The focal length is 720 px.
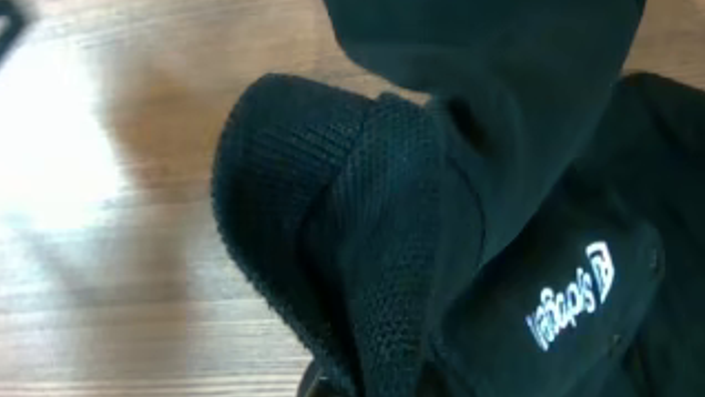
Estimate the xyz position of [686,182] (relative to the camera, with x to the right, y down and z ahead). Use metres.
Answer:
(0.175, -0.008, 0.368)

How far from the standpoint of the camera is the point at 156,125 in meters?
0.488

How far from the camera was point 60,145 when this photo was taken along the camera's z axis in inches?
20.03

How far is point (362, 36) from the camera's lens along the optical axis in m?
0.444

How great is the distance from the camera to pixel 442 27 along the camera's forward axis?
429 mm

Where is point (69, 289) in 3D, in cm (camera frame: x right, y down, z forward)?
(-18.9, 6.0, 50.0)

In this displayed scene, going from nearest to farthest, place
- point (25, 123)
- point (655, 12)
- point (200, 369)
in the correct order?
1. point (655, 12)
2. point (200, 369)
3. point (25, 123)

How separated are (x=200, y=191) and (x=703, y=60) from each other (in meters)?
0.319

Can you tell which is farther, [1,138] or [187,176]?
[1,138]

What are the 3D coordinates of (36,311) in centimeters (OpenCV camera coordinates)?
(-21.3, 7.5, 50.7)

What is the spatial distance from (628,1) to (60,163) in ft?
1.267

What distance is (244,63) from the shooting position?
47.3cm

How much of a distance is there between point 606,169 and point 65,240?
0.356m

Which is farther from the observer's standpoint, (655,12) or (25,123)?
(25,123)

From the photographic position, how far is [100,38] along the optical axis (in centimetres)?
50.4

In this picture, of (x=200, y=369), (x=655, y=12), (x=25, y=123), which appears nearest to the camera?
(x=655, y=12)

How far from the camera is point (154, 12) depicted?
0.494m

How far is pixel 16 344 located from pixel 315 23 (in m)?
0.298

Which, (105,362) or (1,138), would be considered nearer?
(105,362)

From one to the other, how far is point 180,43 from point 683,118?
0.321 metres

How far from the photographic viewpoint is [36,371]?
1.655 feet

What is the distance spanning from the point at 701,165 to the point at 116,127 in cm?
36.9

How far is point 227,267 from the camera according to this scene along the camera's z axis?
1.539 ft
